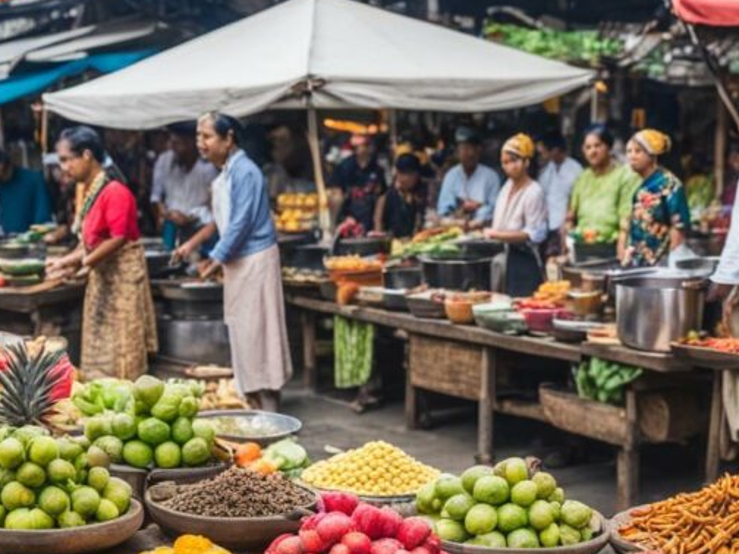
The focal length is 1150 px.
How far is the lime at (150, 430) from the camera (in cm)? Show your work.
Edge pixels: (134, 432), (171, 432)
Actual span ≈ 11.2 cm
Span in pixels = 171 - 134 = 37 px
Distance = focal length × actual span / span in pixels = 1150 × 11.2 / 37 = 348.1 cm
